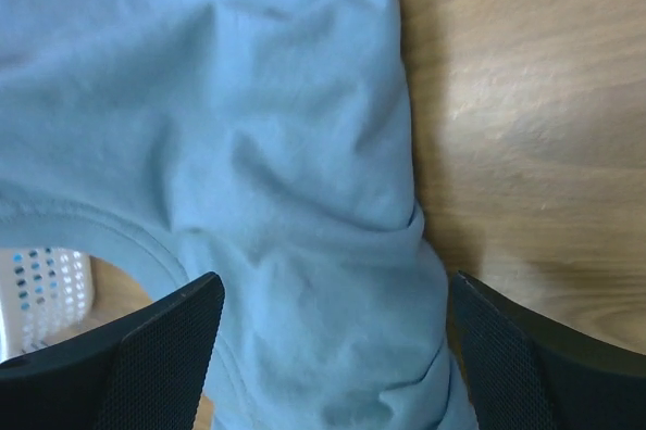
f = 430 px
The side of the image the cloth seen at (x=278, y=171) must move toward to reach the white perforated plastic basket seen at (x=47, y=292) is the left.
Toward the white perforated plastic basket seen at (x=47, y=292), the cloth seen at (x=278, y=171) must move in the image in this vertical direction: down.
